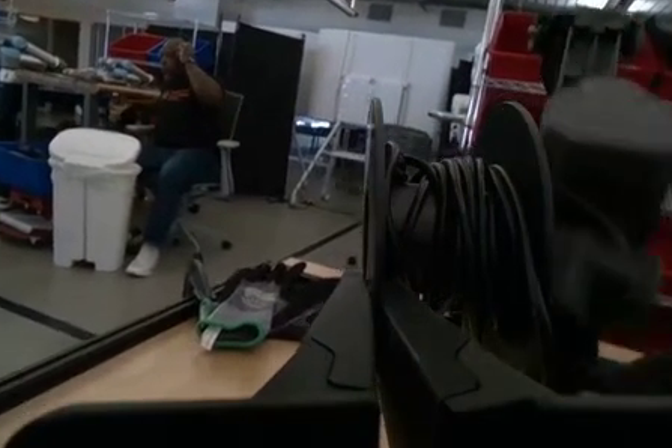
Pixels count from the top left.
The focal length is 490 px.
[request] Depth estimate for the white bin @ (96, 169), please.
(A) 8.30 m
(B) 3.72 m
(C) 2.49 m
(D) 5.56 m
[reply] C
[request] Would you mind estimating how wide the white bin @ (96, 169) is?
(A) 0.85 m
(B) 1.83 m
(C) 0.40 m
[reply] C
[request] Determine the length of the white bin @ (96, 169).
(A) 0.72 m
(B) 1.54 m
[reply] A
